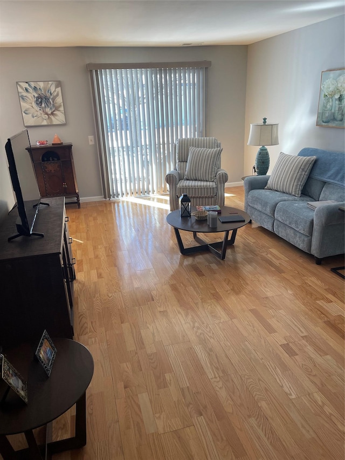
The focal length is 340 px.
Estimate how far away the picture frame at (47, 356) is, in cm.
154.1
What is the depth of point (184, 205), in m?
3.662
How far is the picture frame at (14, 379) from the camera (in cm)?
135.3
